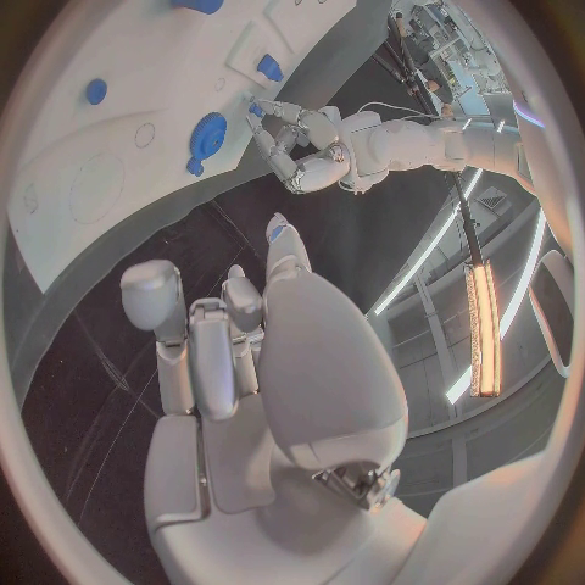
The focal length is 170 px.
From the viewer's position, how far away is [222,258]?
0.811 meters

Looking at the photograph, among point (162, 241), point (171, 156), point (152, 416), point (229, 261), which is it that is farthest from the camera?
point (229, 261)

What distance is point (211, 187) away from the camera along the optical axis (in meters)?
0.309

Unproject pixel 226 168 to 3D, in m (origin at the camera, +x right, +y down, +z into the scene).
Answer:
(-0.131, -0.213, 0.304)

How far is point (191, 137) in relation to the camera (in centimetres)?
15.6

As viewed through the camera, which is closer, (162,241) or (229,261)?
(162,241)

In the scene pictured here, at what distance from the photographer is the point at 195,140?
0.520 feet

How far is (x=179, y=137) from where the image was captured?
0.463 ft

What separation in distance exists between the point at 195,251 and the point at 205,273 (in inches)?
3.91

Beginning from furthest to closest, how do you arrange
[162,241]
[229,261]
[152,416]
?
1. [229,261]
2. [162,241]
3. [152,416]

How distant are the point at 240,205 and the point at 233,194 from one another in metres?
0.063

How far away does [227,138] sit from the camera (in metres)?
0.226

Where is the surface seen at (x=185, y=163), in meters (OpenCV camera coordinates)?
(-0.147, -0.149, 0.185)

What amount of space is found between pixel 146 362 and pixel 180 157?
2.094ft

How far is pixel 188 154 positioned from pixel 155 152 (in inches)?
2.28

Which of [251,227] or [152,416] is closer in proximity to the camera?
[152,416]

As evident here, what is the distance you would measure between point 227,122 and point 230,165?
12.2 centimetres

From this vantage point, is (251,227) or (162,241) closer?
(162,241)

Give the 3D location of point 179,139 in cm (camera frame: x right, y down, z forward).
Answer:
(-13.2, -15.1, 14.4)

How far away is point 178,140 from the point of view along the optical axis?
0.473ft

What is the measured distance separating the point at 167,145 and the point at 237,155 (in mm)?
197

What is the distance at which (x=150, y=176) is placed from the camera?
0.141 meters

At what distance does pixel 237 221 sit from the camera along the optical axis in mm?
880
